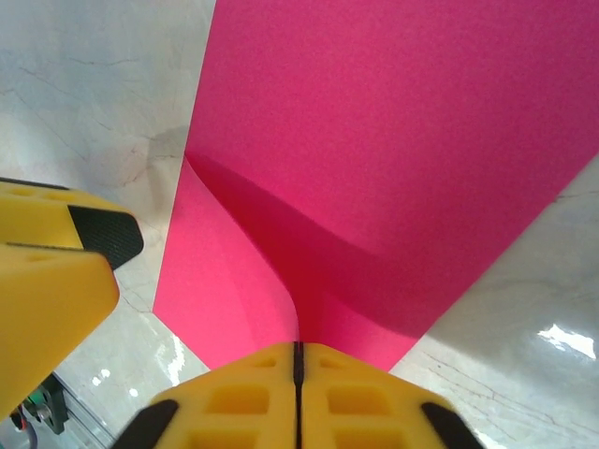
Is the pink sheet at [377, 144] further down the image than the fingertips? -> No.
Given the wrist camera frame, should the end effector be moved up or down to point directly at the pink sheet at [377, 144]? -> Up.
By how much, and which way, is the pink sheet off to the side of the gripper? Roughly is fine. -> Right by 0.02 meters.
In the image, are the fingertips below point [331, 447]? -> No.
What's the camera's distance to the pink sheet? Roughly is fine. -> 0.09 meters.
